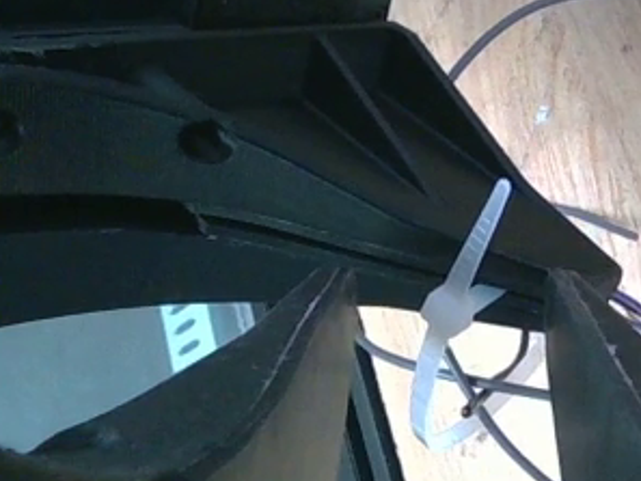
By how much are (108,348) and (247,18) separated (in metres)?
0.368

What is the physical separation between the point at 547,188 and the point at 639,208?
0.038 metres

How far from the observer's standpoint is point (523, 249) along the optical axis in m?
0.158

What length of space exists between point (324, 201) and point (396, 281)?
0.020m

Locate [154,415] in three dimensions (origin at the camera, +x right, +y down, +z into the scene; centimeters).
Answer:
(-1.6, 1.7, 8.8)

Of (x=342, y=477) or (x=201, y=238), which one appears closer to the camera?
(x=201, y=238)

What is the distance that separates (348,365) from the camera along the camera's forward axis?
0.145m

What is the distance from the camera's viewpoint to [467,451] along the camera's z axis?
322 millimetres

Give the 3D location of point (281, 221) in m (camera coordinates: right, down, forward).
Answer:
(-0.007, -0.004, 0.160)

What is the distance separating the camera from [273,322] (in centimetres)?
11.7

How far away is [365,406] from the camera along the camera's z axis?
0.362m

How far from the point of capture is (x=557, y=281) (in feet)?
0.437

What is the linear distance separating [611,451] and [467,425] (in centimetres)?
24.2

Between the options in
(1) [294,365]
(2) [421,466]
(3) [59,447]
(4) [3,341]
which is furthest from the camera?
(4) [3,341]

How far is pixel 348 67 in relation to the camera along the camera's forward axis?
0.179 meters

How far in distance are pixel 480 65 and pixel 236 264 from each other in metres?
0.189

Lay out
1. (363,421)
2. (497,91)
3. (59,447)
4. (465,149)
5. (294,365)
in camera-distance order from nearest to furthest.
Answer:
(59,447)
(294,365)
(465,149)
(497,91)
(363,421)

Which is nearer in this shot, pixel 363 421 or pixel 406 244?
pixel 406 244

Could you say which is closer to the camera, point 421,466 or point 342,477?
point 421,466

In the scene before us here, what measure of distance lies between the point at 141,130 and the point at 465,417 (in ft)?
0.666

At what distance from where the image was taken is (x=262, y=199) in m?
0.159

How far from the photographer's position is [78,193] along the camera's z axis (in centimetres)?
15.7

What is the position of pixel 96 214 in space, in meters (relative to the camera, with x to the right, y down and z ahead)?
(-0.040, -0.005, 0.162)
